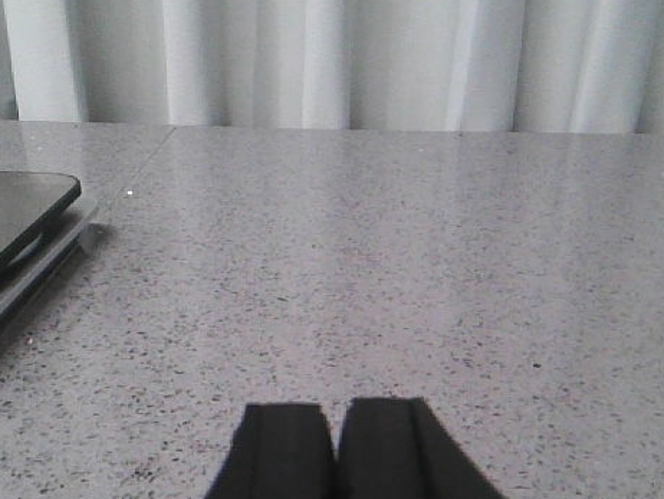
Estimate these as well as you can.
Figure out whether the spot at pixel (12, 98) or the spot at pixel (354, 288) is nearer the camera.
The spot at pixel (354, 288)
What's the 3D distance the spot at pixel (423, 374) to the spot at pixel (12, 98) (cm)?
Roughly 60.0 cm
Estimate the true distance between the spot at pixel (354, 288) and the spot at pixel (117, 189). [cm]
Roughly 22.6 cm
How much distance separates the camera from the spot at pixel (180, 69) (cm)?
Roughly 67.9 cm
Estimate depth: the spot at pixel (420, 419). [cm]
Roughly 9.9 cm
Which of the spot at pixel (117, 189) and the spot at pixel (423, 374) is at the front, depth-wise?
The spot at pixel (423, 374)
